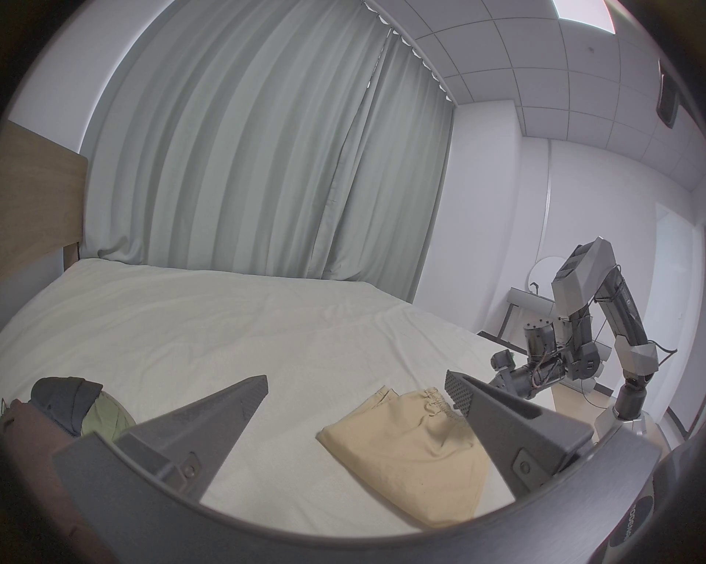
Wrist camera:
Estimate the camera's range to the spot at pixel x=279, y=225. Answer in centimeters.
109.2 cm.
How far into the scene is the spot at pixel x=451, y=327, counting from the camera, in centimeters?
That's 101.7 cm.
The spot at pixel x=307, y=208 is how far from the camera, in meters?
Depth: 1.181 m.
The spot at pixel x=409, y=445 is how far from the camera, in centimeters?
Looks like 25.3 cm.
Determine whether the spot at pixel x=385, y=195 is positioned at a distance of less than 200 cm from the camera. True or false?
true
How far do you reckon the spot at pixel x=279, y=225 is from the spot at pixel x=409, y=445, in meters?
The distance is about 1.176 m.
